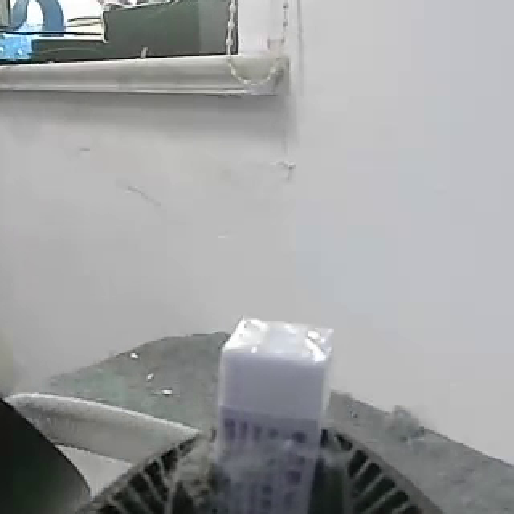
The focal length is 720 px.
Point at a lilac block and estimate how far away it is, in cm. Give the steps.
Pixel: (273, 381)
Endpoints: (215, 488), (309, 499)
Size in pixels = sqrt((309 - 215)^2 + (499 - 488)^2) = 95 px
Physical size: about 1.5 cm
Distance from the camera = focal length * physical size / size in pixels = 720 * 1.5 / 95 = 11.4 cm
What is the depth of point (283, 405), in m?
0.11
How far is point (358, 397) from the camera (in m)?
0.57
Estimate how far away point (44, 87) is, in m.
0.75
